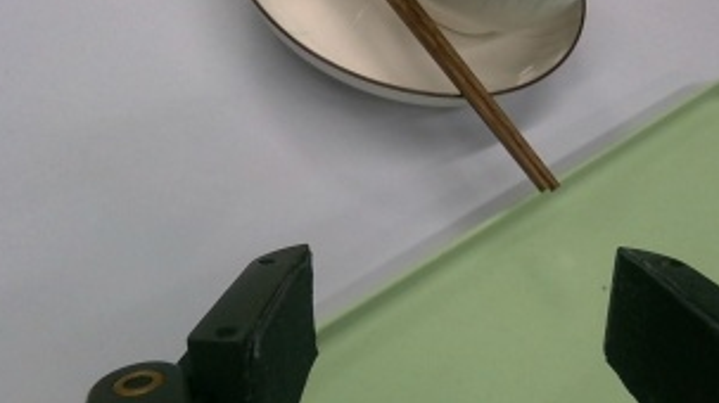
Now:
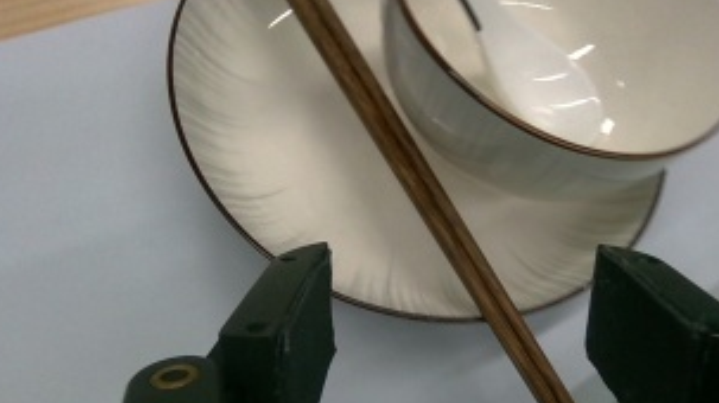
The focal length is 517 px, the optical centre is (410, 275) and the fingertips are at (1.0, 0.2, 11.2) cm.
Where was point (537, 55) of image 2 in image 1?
out of view
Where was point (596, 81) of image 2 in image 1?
out of view
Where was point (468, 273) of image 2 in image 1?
[448, 64]
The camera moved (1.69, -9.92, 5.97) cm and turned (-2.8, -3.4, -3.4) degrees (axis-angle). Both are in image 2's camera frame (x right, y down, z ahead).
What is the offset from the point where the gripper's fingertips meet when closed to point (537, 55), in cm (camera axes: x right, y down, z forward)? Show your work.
Same point in image 1: out of view, so can't triangulate
Estimated depth ≈ 19.2 cm
Right of the camera = (x - centre x) * depth / focal length = (537 - 410) * 19.2 / 517 = 4.7 cm
Down from the camera = (y - centre y) * depth / focal length = (55 - 275) * 19.2 / 517 = -8.2 cm
From the fingertips = (right, down, depth) - fingertips = (4.7, -8.2, 19.2) - (1.0, 0.2, 11.2) = (3.7, -8.4, 8.0) cm
Between the fingers? no
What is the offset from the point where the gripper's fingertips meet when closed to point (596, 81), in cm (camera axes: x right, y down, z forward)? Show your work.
Same point in image 1: out of view, so can't triangulate
Estimated depth ≈ 18.8 cm
Right of the camera = (x - centre x) * depth / focal length = (596 - 410) * 18.8 / 517 = 6.8 cm
Down from the camera = (y - centre y) * depth / focal length = (81 - 275) * 18.8 / 517 = -7.1 cm
From the fingertips = (right, down, depth) - fingertips = (6.8, -7.1, 18.8) - (1.0, 0.2, 11.2) = (5.8, -7.3, 7.6) cm
Between the fingers? no
